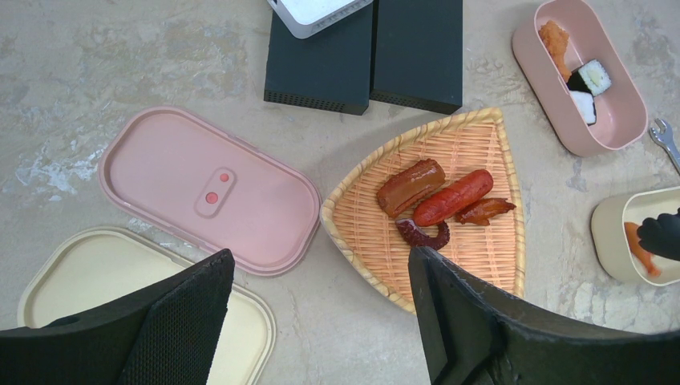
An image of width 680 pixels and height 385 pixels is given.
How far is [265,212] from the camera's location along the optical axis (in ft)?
1.031

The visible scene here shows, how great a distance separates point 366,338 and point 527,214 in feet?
0.752

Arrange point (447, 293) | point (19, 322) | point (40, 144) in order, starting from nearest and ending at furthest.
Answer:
1. point (447, 293)
2. point (19, 322)
3. point (40, 144)

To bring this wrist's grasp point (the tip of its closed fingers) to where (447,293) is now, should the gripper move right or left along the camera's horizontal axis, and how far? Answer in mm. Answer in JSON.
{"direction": "right", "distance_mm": 38}

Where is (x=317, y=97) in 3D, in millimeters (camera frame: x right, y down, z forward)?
(-27, -92, 323)

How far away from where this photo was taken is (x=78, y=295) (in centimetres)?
26.8

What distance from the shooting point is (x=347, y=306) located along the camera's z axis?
32.3 centimetres

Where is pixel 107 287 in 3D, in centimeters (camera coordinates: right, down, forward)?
(-19.1, 7.4, 27.4)

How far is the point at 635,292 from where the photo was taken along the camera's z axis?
41.2 cm

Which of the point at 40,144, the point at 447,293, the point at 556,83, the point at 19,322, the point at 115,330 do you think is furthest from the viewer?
the point at 556,83

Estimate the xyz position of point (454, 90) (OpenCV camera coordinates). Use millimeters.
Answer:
(115, -111, 362)

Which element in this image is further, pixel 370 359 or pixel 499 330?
pixel 370 359

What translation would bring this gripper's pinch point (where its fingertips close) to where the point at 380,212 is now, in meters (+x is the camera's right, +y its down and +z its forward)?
(0.041, -0.008, 0.176)

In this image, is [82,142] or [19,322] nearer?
[19,322]

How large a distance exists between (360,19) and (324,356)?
0.327 m

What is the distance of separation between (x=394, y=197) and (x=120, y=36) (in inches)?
11.44

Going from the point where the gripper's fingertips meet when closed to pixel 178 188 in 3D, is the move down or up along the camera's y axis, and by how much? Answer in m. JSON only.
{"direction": "up", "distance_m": 0.031}

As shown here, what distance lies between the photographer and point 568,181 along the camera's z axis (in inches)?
16.29

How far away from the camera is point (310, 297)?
31.6 cm

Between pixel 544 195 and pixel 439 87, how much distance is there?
7.14 inches

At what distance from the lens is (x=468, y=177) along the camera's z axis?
34.1cm

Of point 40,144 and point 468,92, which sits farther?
point 468,92

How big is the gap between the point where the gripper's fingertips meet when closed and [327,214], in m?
0.122

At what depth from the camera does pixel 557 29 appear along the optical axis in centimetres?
40.1

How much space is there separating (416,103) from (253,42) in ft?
0.582

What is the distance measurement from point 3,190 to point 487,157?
431 millimetres

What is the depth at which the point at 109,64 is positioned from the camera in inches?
11.98
